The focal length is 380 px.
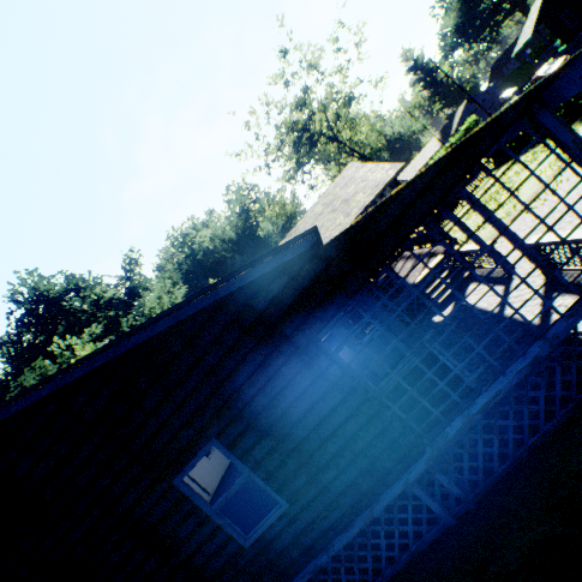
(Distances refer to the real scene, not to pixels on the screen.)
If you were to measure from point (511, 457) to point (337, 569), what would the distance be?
4.04 meters

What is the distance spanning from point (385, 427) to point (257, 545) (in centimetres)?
282

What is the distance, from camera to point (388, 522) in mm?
6921

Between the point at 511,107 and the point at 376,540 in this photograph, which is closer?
the point at 511,107

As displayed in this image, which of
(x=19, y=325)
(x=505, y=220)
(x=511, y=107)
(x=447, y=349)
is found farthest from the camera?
(x=19, y=325)

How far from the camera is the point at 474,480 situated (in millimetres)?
5938

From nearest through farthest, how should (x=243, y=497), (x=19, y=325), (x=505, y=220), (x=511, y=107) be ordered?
(x=511, y=107), (x=243, y=497), (x=505, y=220), (x=19, y=325)

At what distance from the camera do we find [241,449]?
19.2 ft

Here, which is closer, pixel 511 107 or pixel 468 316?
pixel 511 107

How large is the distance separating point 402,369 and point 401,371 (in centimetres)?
6

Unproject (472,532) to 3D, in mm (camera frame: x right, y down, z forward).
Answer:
(2557, 3411, 5228)

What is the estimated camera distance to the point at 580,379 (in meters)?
5.37

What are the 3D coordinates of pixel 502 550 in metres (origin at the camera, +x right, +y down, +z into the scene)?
(2.66, 3.27, 4.65)

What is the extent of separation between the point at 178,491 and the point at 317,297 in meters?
3.90

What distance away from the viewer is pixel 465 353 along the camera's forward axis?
9530mm

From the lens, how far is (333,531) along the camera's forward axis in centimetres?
579

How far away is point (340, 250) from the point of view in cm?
500

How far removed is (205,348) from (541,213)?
1220 cm

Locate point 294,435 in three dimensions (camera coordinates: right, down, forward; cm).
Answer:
(5, 220, 575)

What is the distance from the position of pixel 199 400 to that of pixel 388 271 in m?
11.0

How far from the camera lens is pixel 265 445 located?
19.0ft

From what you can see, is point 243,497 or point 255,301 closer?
point 255,301

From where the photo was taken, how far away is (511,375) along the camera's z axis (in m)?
5.30
